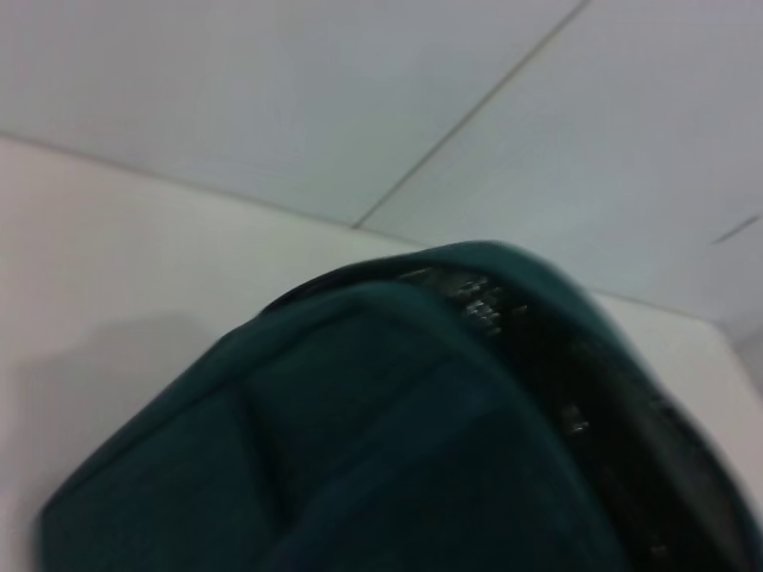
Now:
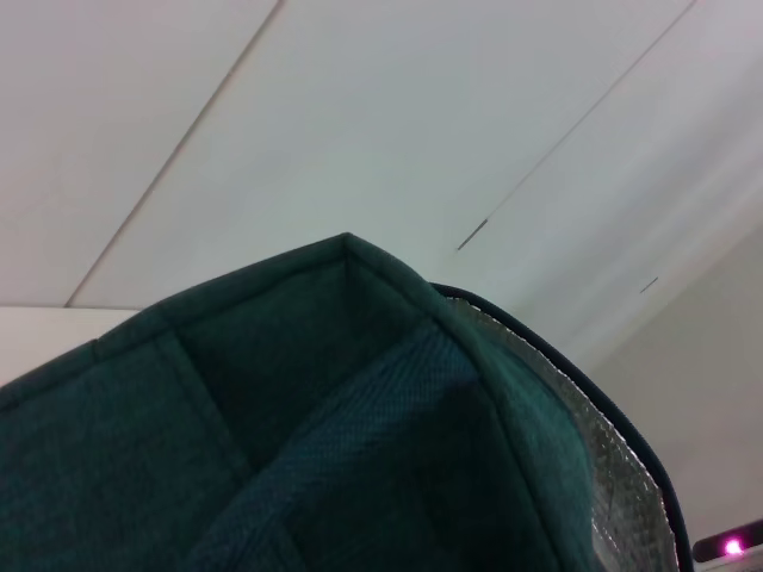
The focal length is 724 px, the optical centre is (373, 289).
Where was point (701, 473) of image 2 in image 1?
out of view
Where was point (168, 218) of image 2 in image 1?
[453, 164]
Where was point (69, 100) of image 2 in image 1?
[406, 47]
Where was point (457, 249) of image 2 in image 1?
[716, 241]
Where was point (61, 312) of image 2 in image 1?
[346, 232]
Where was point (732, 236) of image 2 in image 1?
out of view
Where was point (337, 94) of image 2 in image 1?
[639, 65]
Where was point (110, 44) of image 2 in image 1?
[452, 0]
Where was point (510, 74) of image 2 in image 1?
out of view
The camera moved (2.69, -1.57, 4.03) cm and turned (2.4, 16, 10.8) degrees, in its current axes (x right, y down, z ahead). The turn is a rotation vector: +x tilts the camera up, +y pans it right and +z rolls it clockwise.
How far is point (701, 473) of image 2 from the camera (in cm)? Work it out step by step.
In image 1: out of view, so can't triangulate
Depth by eye ≈ 156.7 cm
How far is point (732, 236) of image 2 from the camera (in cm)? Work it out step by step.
In image 1: out of view, so can't triangulate
Depth by eye ≈ 139.9 cm
